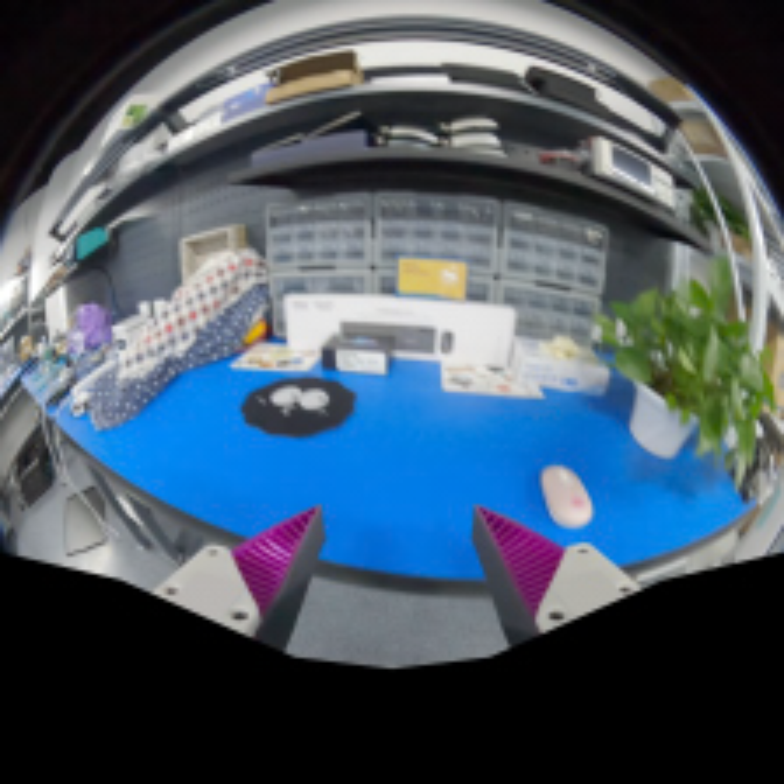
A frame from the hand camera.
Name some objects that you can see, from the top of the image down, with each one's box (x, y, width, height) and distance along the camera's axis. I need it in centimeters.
- clear plastic container: [374, 192, 126, 81], 62.6 cm
- clear plastic container: [266, 192, 105, 78], 66.3 cm
- clear plastic container: [500, 203, 109, 91], 59.3 cm
- checkered fabric: [91, 248, 179, 182], 66.2 cm
- yellow card: [399, 259, 67, 42], 61.9 cm
- clear plastic container: [270, 270, 104, 66], 72.2 cm
- clear plastic container: [497, 280, 105, 66], 67.0 cm
- white electronic instrument: [284, 294, 230, 74], 67.5 cm
- small black box: [322, 336, 74, 38], 62.2 cm
- black round mat: [242, 378, 115, 60], 50.2 cm
- pink computer mouse: [542, 466, 50, 62], 30.3 cm

